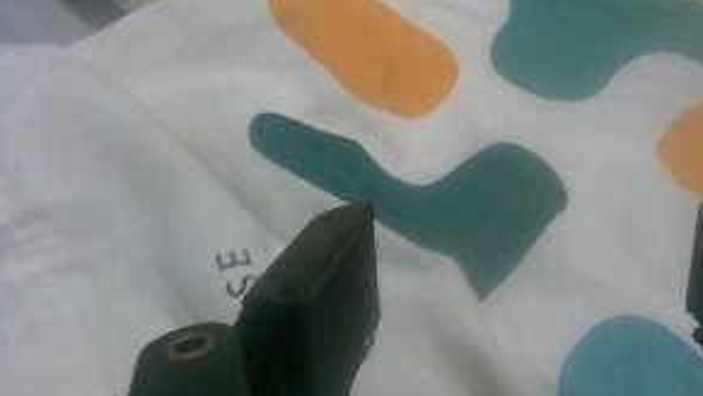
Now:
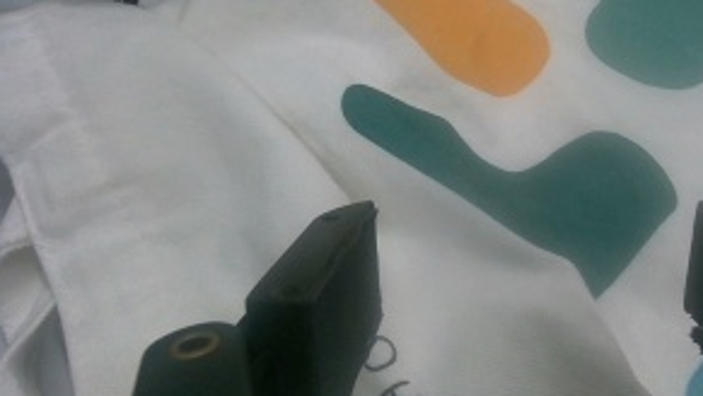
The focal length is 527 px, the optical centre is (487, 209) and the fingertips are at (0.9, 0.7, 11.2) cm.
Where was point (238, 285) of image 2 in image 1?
[148, 307]
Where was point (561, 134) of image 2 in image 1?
[466, 147]
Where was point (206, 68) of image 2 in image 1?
[115, 103]
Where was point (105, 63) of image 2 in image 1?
[11, 102]
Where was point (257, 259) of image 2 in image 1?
[165, 282]
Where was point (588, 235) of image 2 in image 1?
[484, 237]
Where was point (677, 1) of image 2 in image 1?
[572, 21]
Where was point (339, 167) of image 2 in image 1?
[245, 191]
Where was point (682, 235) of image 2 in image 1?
[571, 232]
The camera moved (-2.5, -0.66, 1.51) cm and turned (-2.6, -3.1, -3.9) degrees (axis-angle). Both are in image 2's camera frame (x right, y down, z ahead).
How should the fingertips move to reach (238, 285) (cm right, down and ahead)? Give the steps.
Match in image 1: (148, 307)
Lens distortion: small
Without the rotation = (148, 307) rotated by (2.6, 3.1, 3.9) degrees = (184, 258)
Parallax in x = 184 - 238 = -54 px
Pixels from centre = 184 - 487 = -303 px
Depth = (focal length * move right - pixels from centre * move ahead) / parallax = (527 * (-2.5) - (-303) * 1.51) / (-54) = (-1317.5 - (-457.53)) / (-54) = -859.97 / (-54) = 15.9 cm
Right of the camera = (x - centre x) * depth / focal length = (238 - 487) * 15.9 / 527 = -7.5 cm
Down from the camera = (y - centre y) * depth / focal length = (285 - 209) * 15.9 / 527 = 2.3 cm
From the fingertips = (right, down, depth) - fingertips = (-7.5, 2.3, 15.9) - (0.9, 0.7, 11.2) = (-8.4, 1.6, 4.7) cm
Between the fingers? no
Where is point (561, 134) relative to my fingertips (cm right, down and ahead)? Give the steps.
Match in image 1: (466, 147)
Lens distortion: small
Without the rotation = (466, 147) rotated by (2.6, 3.1, 3.9) degrees = (500, 122)
Parallax in x = 500 - 561 = -61 px
Pixels from centre = 500 - 487 = 13 px
Depth = (focal length * move right - pixels from centre * move ahead) / parallax = (527 * (-2.5) - 13 * 1.51) / (-61) = (-1317.5 - 19.63) / (-61) = -1337.13 / (-61) = 21.9 cm
Right of the camera = (x - centre x) * depth / focal length = (561 - 487) * 21.9 / 527 = 3.1 cm
Down from the camera = (y - centre y) * depth / focal length = (134 - 209) * 21.9 / 527 = -3.1 cm
From the fingertips = (right, down, depth) - fingertips = (3.1, -3.1, 21.9) - (0.9, 0.7, 11.2) = (2.2, -3.8, 10.7) cm
Between the fingers? no
